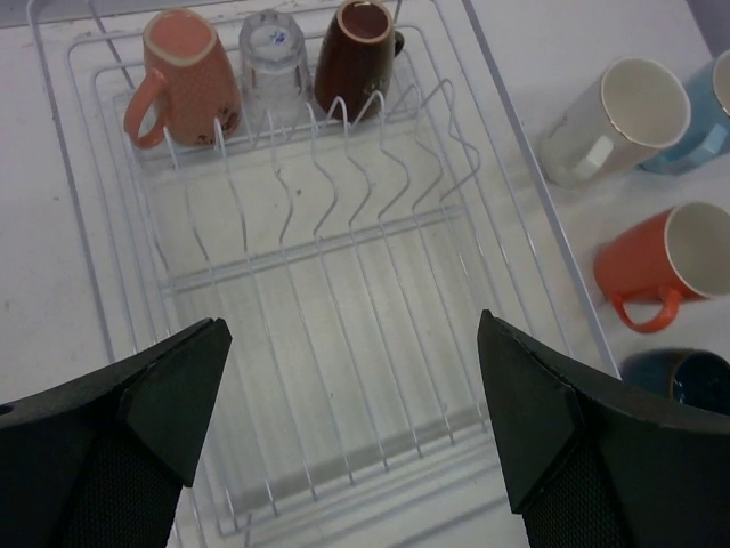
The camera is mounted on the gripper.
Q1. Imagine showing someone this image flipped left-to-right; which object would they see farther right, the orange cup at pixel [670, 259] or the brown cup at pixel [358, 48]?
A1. the brown cup

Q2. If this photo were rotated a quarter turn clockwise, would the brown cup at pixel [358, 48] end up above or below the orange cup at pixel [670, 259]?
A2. above

